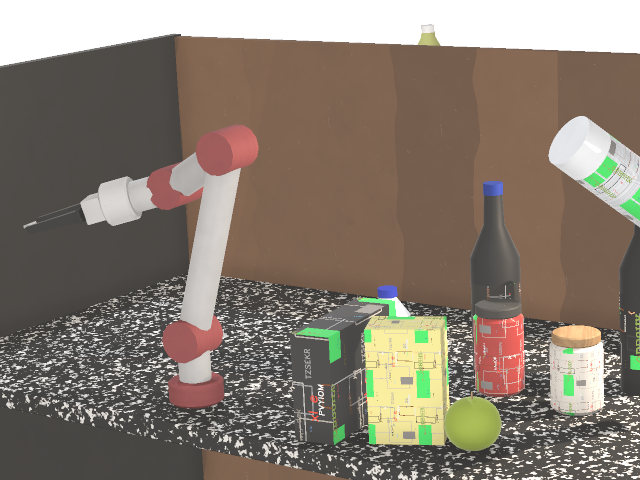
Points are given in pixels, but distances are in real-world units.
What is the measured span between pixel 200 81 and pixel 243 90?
0.103 m

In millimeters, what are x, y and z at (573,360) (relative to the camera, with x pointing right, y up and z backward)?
(358, -170, -2595)

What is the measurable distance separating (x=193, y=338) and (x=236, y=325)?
47.1 centimetres

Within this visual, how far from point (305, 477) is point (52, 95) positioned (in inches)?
34.72

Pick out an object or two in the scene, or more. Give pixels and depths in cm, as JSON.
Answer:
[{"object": "jar", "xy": [499, 347], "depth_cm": 269.6}]

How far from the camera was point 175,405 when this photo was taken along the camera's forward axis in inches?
108.18

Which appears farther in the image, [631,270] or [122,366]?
[122,366]

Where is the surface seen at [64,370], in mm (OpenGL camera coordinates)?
(-412, -211, -2962)

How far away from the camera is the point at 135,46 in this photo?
11.100 feet

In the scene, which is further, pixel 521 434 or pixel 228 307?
pixel 228 307

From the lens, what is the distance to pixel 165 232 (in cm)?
350.1

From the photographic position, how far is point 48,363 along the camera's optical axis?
3.005 m

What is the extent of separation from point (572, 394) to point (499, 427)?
17.5 centimetres

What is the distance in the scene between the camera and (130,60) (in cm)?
337.6

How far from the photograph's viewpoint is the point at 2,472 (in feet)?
10.525

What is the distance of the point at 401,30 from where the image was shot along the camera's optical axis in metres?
4.881

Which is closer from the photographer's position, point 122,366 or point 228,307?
point 122,366

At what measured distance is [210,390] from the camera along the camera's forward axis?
2.734 m
